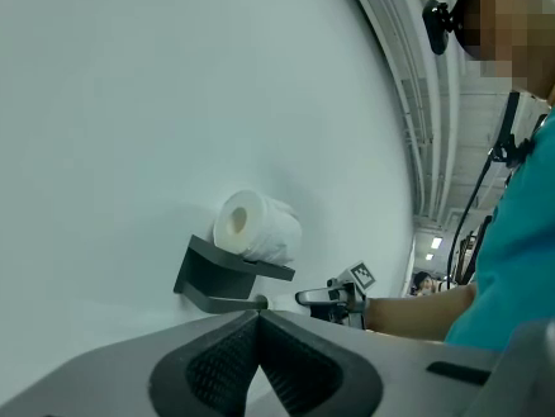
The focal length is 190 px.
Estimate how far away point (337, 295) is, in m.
0.348
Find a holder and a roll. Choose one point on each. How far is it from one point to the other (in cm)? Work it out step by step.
Holder: at (218, 274), depth ≈ 33.0 cm
Roll: at (252, 228), depth ≈ 24.5 cm
Offset across the image ≈ 10.8 cm
Depth offset = 33.0 - 24.5 = 8.5 cm
Distance = sqrt(offset across the image^2 + depth offset^2) = sqrt(10.8^2 + 8.5^2) = 13.7 cm
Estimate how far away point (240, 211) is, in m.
0.274
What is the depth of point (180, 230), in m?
0.278
